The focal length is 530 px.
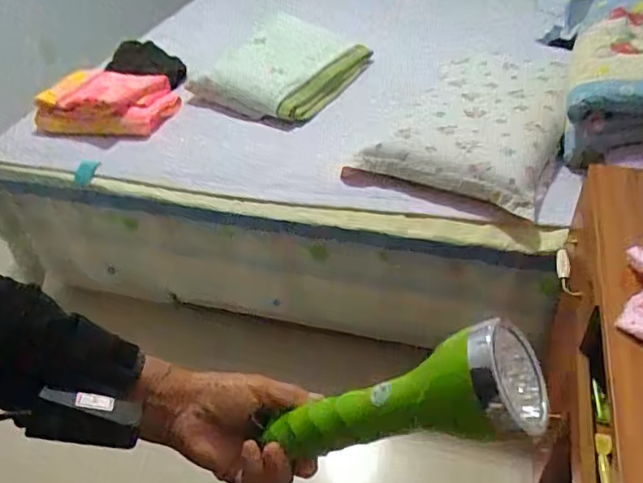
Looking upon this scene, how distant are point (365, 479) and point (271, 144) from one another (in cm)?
89.4

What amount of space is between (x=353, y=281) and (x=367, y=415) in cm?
89.5

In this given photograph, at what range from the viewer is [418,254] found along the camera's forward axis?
116.9 cm

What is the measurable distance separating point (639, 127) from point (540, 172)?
0.705 feet

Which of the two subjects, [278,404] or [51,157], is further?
[51,157]

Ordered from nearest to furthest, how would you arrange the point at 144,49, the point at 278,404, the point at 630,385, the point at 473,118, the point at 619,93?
the point at 278,404
the point at 630,385
the point at 619,93
the point at 473,118
the point at 144,49

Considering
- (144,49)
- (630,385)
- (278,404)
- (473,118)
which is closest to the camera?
(278,404)

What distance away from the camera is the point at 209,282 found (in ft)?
4.696

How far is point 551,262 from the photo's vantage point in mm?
1026

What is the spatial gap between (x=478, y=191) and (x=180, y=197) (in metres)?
0.703

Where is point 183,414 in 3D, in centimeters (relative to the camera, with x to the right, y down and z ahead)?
(-10.8, 13.5, 41.8)

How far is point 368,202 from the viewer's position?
118.3 centimetres

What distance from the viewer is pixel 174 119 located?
147.9 cm

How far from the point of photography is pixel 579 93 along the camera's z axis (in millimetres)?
1091

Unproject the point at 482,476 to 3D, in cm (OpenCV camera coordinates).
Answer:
(37.8, 55.0, 121.9)

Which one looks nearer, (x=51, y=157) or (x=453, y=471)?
(x=453, y=471)

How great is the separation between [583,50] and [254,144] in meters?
0.864

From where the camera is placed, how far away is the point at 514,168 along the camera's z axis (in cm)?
106.8

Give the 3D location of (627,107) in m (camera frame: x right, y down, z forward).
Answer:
(0.618, -0.271, 1.048)

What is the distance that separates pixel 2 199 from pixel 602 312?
1.493 metres

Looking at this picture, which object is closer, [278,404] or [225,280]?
[278,404]

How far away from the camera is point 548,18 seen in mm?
2289

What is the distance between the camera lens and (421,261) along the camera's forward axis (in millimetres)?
1179
